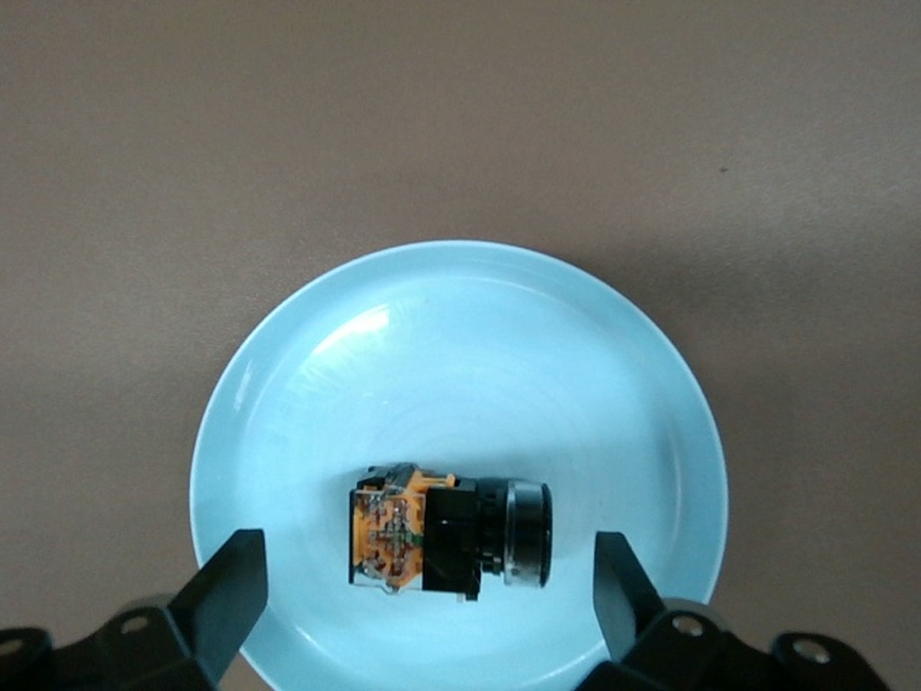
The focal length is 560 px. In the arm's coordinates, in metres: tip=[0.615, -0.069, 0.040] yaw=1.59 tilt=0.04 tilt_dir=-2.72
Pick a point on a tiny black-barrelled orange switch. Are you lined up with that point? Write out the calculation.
Tiny black-barrelled orange switch: pixel (448, 530)
Spot straight below the gripper: (434, 541)
Error right in the image ≈ 0.004 m
Error up in the image ≈ 0.003 m
Image right, in the arm's axes = (cos(yaw), sin(yaw)) = (cos(1.59), sin(1.59)) = (-0.019, 1.000)
Image up, in the arm's axes = (-sin(yaw), cos(yaw)) = (-1.000, -0.019)
Move = error right × image right + error up × image up = 0.004 × (-0.019, 1.000) + 0.003 × (-1.000, -0.019) = (-0.003, 0.004) m
Target = tip + move = (0.615, -0.069) + (-0.003, 0.004) = (0.612, -0.065) m
Distance to move = √((-0.003)² + 0.004²) = 0.005 m
Lined up (within 0.02 m)? 0.005 < 0.02, so yes
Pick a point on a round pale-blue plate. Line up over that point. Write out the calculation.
Round pale-blue plate: pixel (432, 333)
Spot straight below the gripper: (434, 541)
Error right in the image ≈ -0.001 m
Error up in the image ≈ 0.067 m
Image right, in the arm's axes = (cos(yaw), sin(yaw)) = (cos(1.59), sin(1.59)) = (-0.019, 1.000)
Image up, in the arm's axes = (-sin(yaw), cos(yaw)) = (-1.000, -0.019)
Move = error right × image right + error up × image up = -0.001 × (-0.019, 1.000) + 0.067 × (-1.000, -0.019) = (-0.067, -0.002) m
Target = tip + move = (0.615, -0.069) + (-0.067, -0.002) = (0.548, -0.071) m
Distance to move = √((-0.067)² + (-0.002)²) = 0.067 m
Lined up before moving (within 0.02 m)? 0.067 ≥ 0.02, so no
